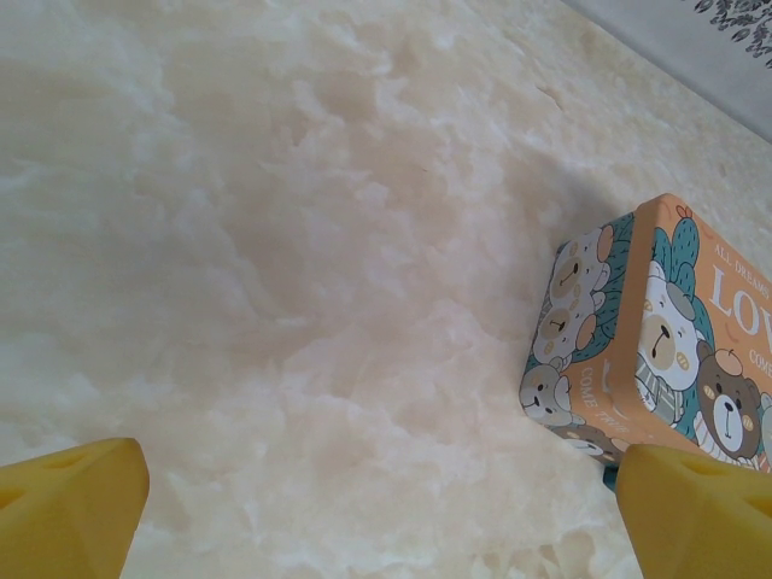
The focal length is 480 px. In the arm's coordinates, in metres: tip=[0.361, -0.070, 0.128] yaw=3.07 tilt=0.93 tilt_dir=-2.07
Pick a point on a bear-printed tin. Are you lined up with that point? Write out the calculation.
Bear-printed tin: pixel (653, 346)
Going straight down, the gripper lands at: (241, 467)
Gap right in the picture ≈ 0.157 m
Gap up in the picture ≈ 0.052 m
Picture right, in the arm's axes = (cos(yaw), sin(yaw)) = (cos(3.07), sin(3.07)) = (-0.997, 0.072)
Picture up, in the arm's axes = (-sin(yaw), cos(yaw)) = (-0.072, -0.997)
Move = gap right × picture right + gap up × picture up = 0.157 × (-0.997, 0.072) + 0.052 × (-0.072, -0.997) = (-0.160, -0.041) m
Goal = tip + move = (0.361, -0.070) + (-0.160, -0.041) = (0.201, -0.111) m
Distance to move = √((-0.160)² + (-0.041)²) = 0.165 m
Lined up (within 0.02 m)? 0.165 ≥ 0.02, so no
